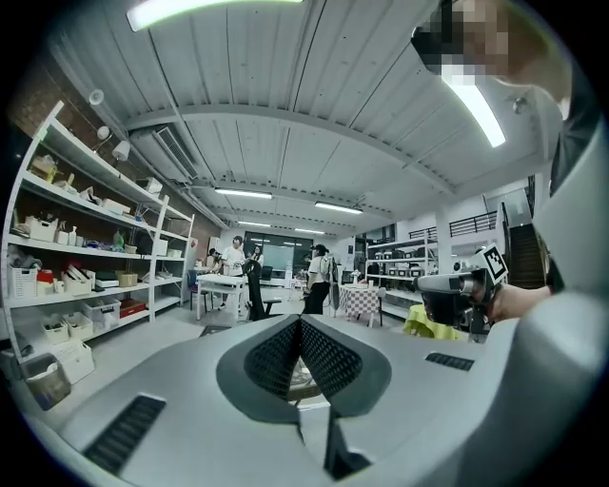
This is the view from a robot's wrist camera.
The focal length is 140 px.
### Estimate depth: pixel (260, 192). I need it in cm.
270.6 centimetres

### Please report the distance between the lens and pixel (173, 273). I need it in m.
2.348 metres

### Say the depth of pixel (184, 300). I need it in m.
2.442 metres

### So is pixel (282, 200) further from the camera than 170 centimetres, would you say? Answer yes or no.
Yes

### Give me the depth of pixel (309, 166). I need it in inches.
92.1 inches

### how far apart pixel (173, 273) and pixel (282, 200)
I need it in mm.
3135 millimetres

